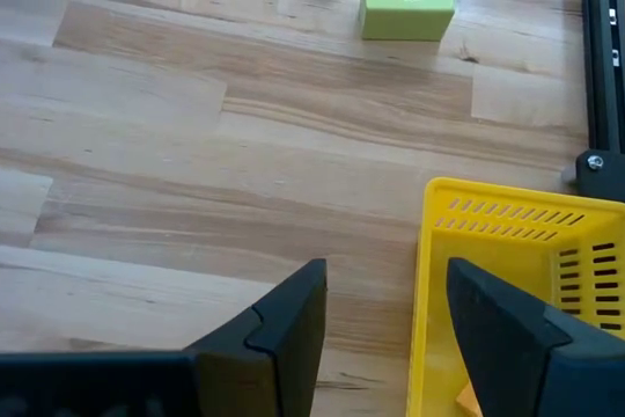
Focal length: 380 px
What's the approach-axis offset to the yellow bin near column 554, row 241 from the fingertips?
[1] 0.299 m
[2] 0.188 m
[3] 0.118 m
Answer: 3
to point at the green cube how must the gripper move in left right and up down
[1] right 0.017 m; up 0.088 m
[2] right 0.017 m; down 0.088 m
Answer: 1
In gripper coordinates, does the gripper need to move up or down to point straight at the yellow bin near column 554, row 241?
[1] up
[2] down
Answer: 2
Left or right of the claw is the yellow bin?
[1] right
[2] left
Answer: 1
